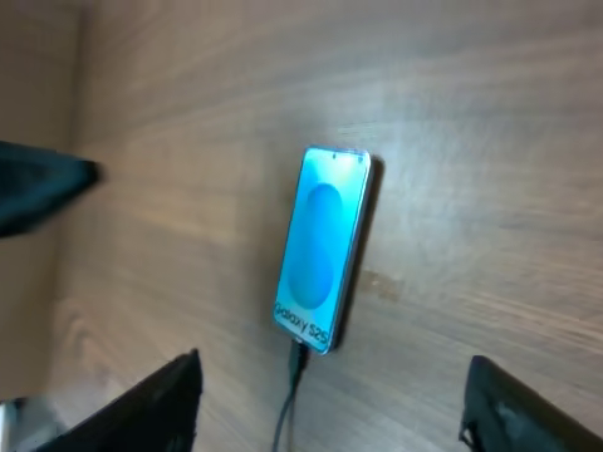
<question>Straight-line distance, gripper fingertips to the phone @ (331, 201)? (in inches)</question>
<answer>8.0 inches.</answer>
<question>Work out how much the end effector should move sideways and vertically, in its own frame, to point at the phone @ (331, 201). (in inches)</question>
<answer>Left 0.1 inches, down 1.4 inches.</answer>
